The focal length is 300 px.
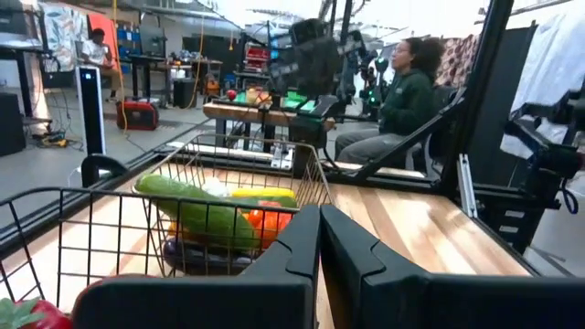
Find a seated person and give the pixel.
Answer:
(401, 91)

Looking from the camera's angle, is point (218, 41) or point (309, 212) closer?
point (309, 212)

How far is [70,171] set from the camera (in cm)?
262.1

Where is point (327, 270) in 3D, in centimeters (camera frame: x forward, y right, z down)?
(9.0, 1.0, 3.2)

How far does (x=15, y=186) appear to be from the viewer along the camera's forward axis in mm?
2239

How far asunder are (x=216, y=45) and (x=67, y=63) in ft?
6.337

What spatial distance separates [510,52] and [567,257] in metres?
1.832

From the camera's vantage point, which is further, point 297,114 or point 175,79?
point 175,79

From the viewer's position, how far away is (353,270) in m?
0.065

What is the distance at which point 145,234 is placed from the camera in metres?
0.430

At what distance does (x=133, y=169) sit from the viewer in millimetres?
630

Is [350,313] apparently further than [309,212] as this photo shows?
No

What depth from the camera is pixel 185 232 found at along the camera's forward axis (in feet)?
0.974

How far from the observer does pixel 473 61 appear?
640 mm

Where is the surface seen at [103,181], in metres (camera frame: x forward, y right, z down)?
(0.557, -0.361, 0.028)

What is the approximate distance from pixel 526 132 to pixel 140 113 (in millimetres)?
4207

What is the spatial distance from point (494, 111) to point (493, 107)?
53mm

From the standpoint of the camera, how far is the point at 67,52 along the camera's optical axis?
3570mm
